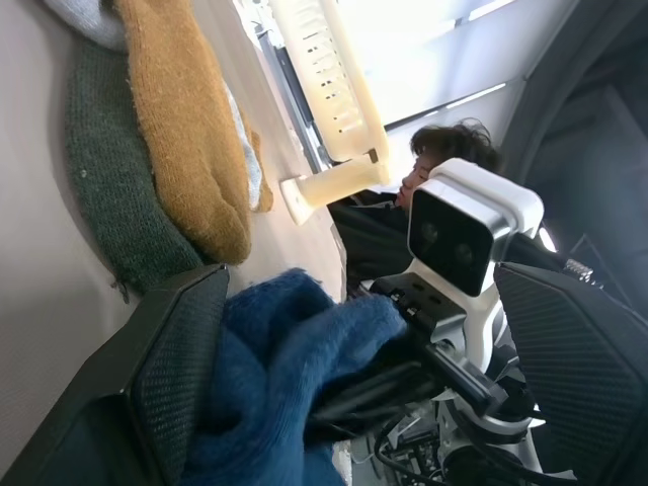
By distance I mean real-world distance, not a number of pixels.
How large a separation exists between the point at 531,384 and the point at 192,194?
4.23 inches

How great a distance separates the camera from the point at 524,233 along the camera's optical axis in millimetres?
150

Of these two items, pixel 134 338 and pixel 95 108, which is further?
pixel 95 108

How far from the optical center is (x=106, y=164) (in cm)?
10.9

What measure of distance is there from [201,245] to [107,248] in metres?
0.035

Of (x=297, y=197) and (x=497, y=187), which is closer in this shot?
(x=497, y=187)

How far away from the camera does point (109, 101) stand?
0.385 ft

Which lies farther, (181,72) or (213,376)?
(181,72)

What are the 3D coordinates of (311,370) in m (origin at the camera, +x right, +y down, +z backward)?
(-0.003, 0.031, -0.099)

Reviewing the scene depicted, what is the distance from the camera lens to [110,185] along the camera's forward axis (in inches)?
4.25

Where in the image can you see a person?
[446,152]

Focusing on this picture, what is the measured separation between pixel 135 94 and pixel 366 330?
0.101 metres

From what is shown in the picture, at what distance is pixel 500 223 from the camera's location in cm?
14.6

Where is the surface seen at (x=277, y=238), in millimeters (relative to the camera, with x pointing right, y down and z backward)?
(-35, -4, -302)

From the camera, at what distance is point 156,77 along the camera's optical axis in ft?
0.420

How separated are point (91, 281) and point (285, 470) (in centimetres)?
6.4

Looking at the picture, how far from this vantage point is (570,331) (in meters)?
0.070

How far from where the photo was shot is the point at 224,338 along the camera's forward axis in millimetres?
104
